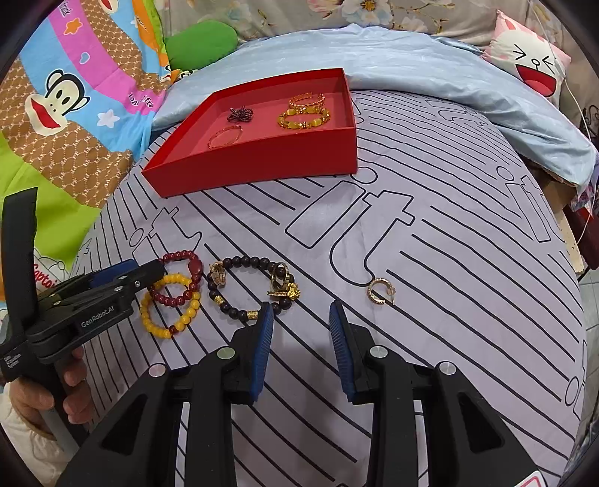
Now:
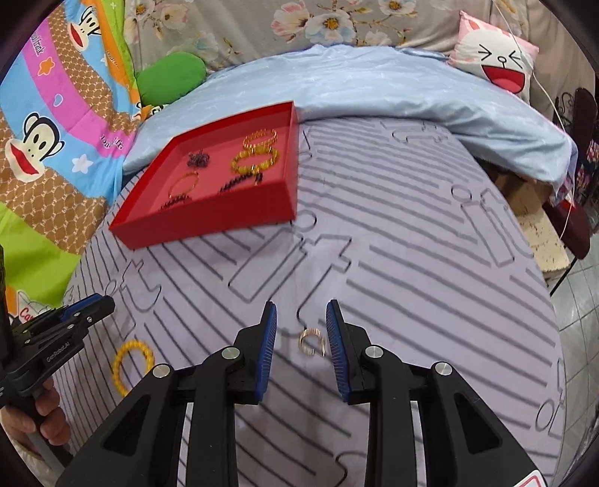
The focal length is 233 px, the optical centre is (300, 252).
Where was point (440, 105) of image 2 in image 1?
[480, 93]
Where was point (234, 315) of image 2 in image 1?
[292, 261]
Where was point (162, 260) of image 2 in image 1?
[202, 206]
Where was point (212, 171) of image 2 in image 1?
[256, 126]
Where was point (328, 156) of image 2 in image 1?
[380, 122]
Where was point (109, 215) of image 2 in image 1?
[135, 168]
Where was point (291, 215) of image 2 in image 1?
[353, 166]
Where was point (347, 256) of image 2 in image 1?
[410, 211]
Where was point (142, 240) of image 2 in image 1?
[178, 187]
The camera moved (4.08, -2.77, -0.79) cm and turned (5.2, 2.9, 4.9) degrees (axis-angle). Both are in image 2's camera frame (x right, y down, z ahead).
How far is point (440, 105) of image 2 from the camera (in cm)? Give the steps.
In image 1: (480, 93)
Lens distortion: too large to triangulate
Estimated depth ≈ 29.4 cm
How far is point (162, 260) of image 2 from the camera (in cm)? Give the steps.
In image 1: (202, 206)
Lens distortion: too large to triangulate
Estimated depth ≈ 23.3 cm
